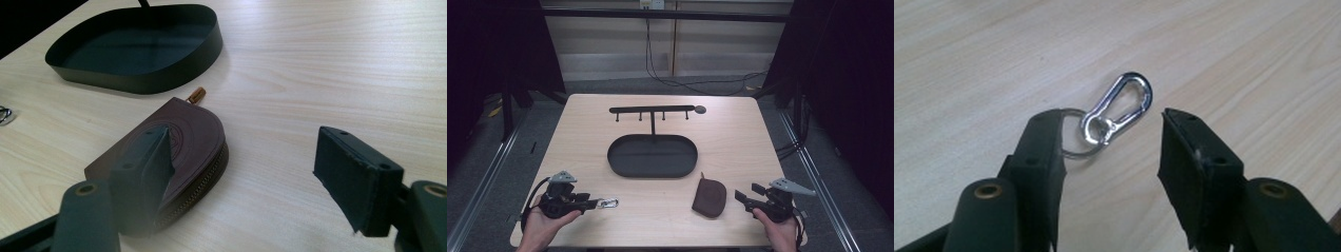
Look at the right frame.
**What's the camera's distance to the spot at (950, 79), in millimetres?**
Roughly 153 millimetres from the viewpoint.

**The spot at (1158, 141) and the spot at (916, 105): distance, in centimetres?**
Straight line: 12.2 centimetres.

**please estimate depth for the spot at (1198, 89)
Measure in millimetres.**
Somewhere near 199 millimetres.

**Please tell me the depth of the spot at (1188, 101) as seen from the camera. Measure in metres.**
About 0.194 metres.

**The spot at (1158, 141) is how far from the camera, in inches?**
The depth is 7.1 inches.

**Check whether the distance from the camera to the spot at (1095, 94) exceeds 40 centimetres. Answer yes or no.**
No

